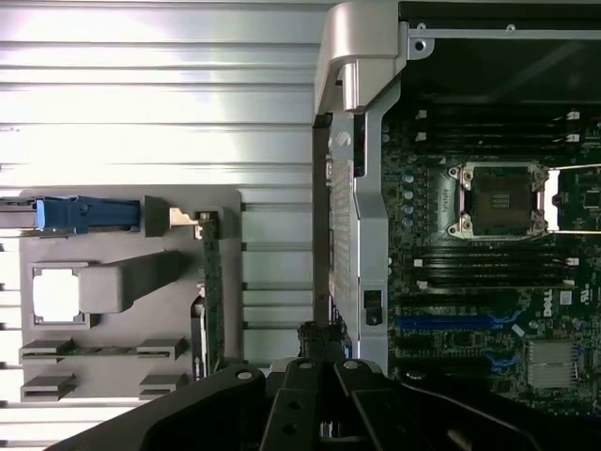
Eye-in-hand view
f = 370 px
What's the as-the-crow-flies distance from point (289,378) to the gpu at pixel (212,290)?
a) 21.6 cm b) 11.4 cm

a

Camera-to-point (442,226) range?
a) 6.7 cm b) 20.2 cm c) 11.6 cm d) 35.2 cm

d

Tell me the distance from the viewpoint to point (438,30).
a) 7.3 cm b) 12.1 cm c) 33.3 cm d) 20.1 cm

d

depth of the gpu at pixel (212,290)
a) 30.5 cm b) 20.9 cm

a

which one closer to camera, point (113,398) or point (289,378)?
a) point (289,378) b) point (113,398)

a

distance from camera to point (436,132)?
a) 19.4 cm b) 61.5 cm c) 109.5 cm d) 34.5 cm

d

